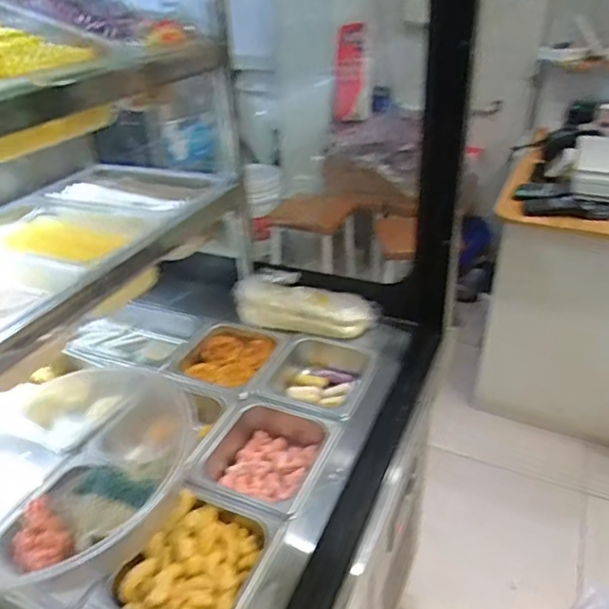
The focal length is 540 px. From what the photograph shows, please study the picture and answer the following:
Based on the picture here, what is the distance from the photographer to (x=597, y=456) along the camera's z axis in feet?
5.57

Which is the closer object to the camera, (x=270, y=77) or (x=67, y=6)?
(x=67, y=6)

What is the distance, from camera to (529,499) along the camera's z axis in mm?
1600

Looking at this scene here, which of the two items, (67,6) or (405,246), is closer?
(67,6)

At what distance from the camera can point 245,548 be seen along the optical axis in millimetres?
625

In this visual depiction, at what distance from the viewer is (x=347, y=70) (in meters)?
1.99

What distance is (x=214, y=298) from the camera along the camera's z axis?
3.722 ft

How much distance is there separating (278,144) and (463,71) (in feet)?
6.21

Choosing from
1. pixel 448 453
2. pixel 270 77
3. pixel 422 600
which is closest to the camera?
pixel 422 600

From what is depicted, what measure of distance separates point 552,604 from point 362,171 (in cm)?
160.7

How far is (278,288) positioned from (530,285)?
2.689ft

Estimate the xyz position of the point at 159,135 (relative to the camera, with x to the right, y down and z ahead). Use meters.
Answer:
(-0.640, -0.746, 2.399)

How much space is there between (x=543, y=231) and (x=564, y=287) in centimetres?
21.2

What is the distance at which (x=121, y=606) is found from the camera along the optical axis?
575mm

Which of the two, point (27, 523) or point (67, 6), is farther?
point (67, 6)

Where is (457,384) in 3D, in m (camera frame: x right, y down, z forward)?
(0.520, 0.272, 1.851)

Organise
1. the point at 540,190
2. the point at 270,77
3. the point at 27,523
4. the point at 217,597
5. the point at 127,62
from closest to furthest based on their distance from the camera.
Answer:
the point at 217,597
the point at 27,523
the point at 127,62
the point at 540,190
the point at 270,77

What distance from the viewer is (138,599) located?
58.1 cm

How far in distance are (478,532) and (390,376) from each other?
2.787 ft

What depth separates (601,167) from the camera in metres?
1.40

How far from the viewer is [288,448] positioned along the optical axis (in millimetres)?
789

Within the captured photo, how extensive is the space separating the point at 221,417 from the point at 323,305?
27.7cm

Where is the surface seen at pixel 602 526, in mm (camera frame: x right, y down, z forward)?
(834, 621, 1520)
